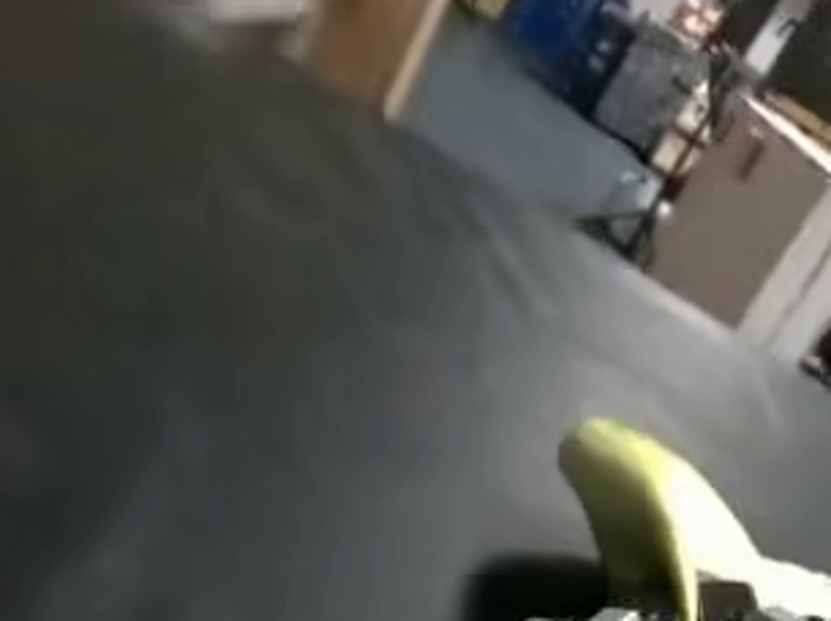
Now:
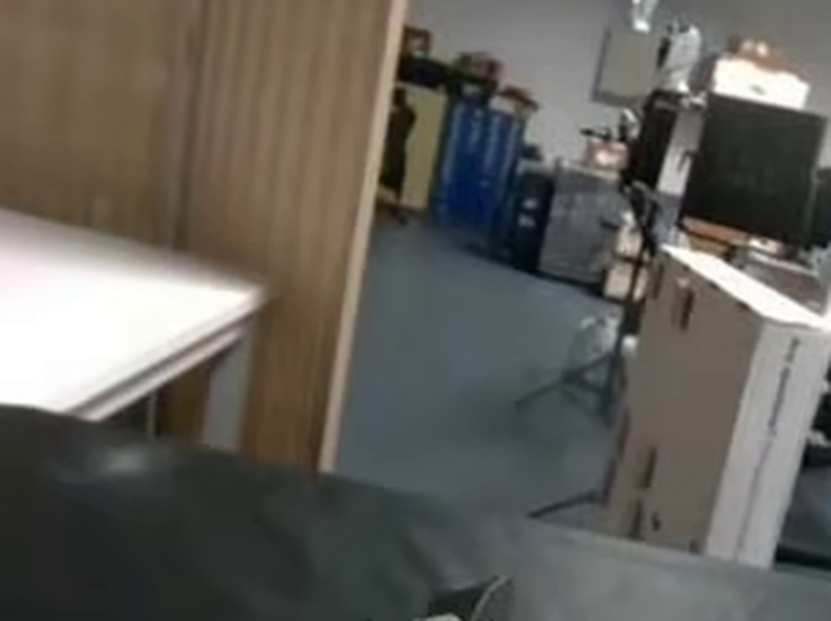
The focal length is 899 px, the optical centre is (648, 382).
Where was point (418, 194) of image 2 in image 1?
[495, 2]
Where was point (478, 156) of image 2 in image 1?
out of view
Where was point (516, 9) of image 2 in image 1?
out of view
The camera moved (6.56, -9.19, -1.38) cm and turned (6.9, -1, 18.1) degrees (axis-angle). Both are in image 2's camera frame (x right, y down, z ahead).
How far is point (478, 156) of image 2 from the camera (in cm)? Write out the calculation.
Match in image 1: out of view, so can't triangulate
Estimated depth ≈ 624.5 cm
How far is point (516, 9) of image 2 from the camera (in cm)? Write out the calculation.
Match in image 1: out of view, so can't triangulate
Estimated depth ≈ 602.5 cm
